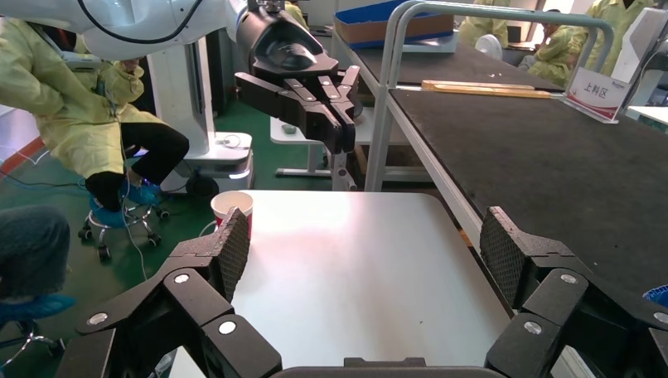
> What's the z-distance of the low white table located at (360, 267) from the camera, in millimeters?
About 761 mm.
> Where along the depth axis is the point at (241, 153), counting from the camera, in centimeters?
About 232 cm.
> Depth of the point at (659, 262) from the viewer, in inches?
About 19 in.
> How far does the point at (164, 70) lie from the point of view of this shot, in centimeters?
About 199 cm.
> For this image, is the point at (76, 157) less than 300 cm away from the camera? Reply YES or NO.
YES.
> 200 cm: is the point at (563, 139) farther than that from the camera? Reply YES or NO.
NO.
